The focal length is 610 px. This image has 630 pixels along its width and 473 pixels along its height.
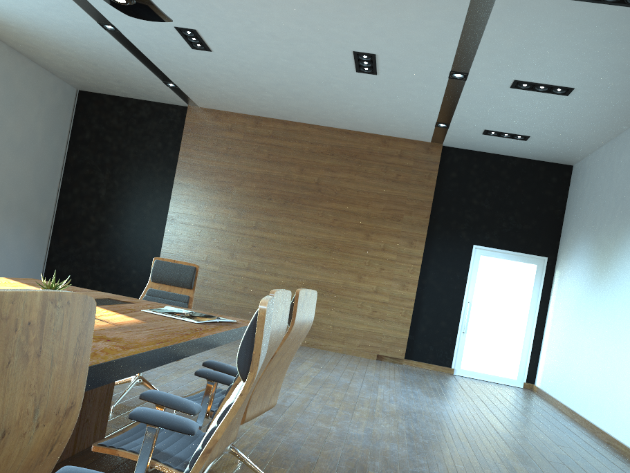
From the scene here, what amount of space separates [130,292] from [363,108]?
17.0 ft

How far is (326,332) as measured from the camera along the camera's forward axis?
10170 millimetres

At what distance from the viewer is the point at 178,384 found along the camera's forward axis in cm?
552

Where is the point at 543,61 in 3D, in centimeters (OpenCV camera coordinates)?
(228, -174, 621)

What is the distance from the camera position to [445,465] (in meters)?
4.41

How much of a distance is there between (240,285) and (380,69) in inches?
184

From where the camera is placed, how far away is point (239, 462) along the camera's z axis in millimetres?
3648

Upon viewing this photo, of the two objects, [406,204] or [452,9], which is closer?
[452,9]

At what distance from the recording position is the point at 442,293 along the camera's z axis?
10091 millimetres

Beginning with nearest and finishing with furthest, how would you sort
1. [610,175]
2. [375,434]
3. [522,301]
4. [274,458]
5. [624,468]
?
1. [274,458]
2. [375,434]
3. [624,468]
4. [610,175]
5. [522,301]

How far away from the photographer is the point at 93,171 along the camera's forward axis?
434 inches

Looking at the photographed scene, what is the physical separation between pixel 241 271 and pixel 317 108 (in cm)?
301

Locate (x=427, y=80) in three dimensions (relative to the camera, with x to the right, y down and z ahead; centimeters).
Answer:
(133, -185, 736)

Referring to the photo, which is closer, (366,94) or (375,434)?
(375,434)

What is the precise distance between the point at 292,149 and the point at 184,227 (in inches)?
90.3

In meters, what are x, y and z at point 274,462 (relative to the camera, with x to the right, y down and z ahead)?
(-0.26, 1.42, 3.79)

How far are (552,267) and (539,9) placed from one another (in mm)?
5674

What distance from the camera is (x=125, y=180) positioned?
35.9 ft

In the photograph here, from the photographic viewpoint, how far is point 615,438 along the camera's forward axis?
6.19 metres

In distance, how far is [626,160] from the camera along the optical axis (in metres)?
7.57

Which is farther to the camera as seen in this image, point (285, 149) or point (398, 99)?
point (285, 149)

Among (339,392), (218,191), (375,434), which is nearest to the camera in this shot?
(375,434)

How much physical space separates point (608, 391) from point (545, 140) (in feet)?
12.5
